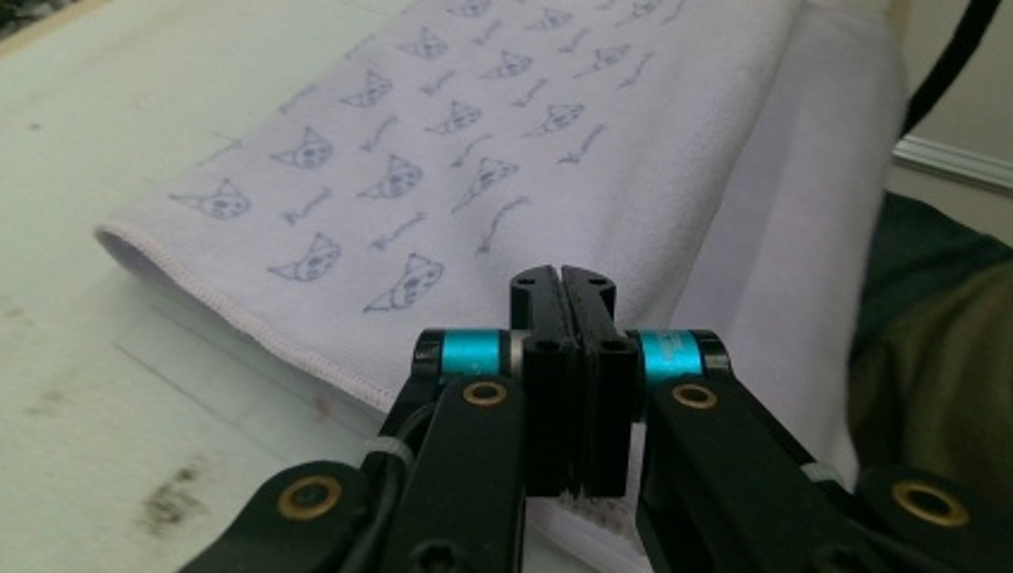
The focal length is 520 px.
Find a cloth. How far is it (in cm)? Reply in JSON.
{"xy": [419, 185], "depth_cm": 23.7}
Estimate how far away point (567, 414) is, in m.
0.086
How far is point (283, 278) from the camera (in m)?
0.208
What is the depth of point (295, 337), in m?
0.186
